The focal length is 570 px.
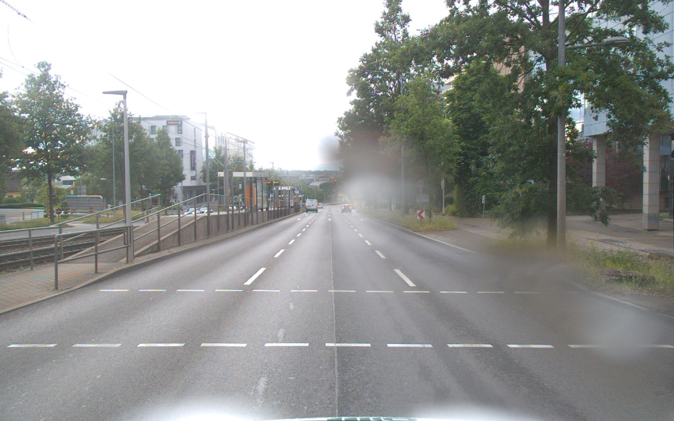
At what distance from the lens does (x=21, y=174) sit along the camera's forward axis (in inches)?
1978

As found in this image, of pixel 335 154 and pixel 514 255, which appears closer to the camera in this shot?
pixel 514 255

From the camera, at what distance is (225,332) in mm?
7012

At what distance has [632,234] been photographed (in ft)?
107

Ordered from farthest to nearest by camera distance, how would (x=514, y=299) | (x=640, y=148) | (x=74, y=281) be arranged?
(x=640, y=148) > (x=74, y=281) > (x=514, y=299)

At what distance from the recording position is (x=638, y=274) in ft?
36.7

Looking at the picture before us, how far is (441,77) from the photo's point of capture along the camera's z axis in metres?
16.2

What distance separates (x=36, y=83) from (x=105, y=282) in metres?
47.1

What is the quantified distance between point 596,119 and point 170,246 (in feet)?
46.7

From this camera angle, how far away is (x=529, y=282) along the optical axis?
38.9 feet

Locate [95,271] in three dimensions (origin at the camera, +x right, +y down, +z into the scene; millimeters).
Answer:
(-5493, 1354, 12596)

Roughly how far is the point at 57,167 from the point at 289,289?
4533cm

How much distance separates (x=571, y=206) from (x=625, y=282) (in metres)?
5.06

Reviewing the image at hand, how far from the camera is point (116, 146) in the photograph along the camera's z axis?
7033cm

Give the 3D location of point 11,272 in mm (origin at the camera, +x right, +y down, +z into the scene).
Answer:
(-8283, 1550, 14191)

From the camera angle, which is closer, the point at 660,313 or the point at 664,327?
the point at 664,327

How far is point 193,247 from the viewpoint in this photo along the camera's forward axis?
1933cm

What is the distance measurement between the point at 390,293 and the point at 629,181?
50.3 m

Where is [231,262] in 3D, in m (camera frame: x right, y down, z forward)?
(-3.00, 1.44, 15.40)

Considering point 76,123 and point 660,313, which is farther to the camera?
point 76,123

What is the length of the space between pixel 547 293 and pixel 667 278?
3259 mm

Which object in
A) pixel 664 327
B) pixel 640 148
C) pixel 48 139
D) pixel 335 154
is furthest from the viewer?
pixel 335 154

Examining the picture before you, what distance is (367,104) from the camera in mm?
43504
